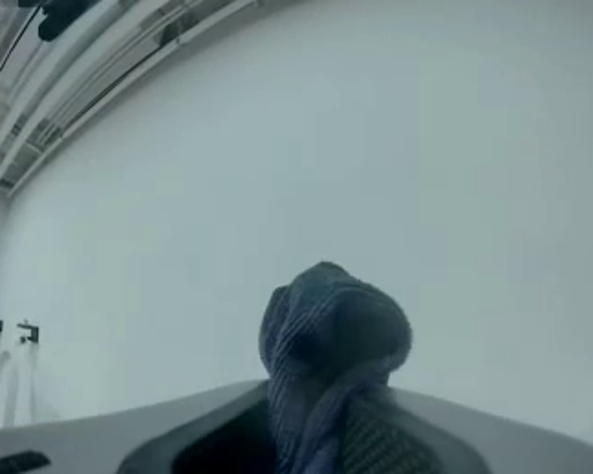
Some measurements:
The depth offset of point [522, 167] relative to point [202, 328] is -207 mm.
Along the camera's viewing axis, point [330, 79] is 782 mm out.
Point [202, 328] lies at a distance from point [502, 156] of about 824 mm.
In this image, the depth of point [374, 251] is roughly 560 mm.
